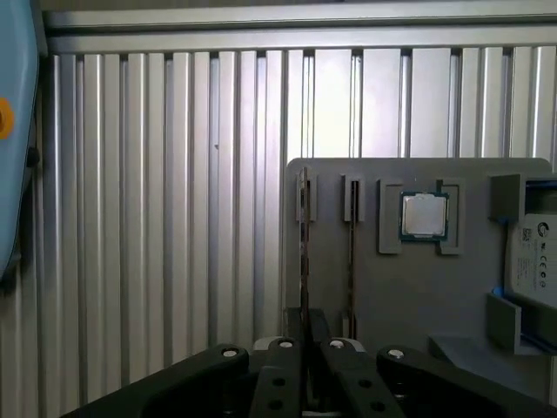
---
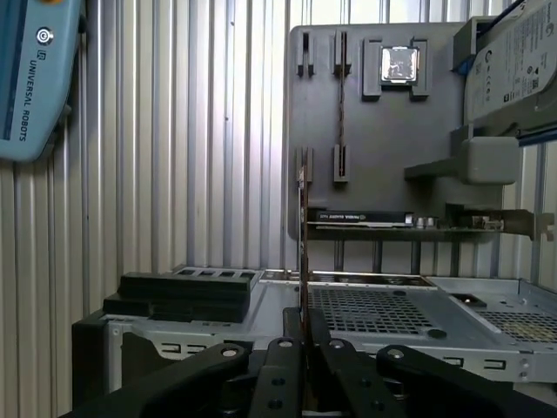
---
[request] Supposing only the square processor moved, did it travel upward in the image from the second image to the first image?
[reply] no
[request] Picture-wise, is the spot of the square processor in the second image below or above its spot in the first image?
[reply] above
